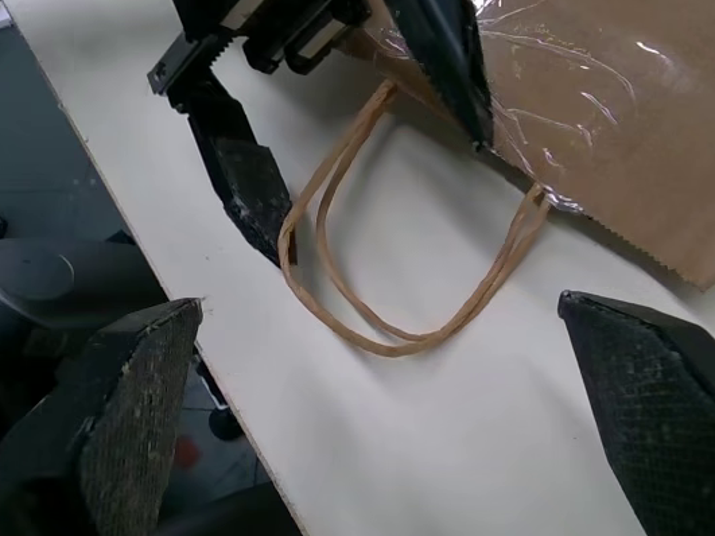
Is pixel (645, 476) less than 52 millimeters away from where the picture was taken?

no

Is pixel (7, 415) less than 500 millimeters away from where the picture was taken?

yes

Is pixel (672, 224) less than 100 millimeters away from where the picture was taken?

no

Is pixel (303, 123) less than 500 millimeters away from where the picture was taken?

yes

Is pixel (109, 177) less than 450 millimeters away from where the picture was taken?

yes

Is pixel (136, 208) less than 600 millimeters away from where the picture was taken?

yes

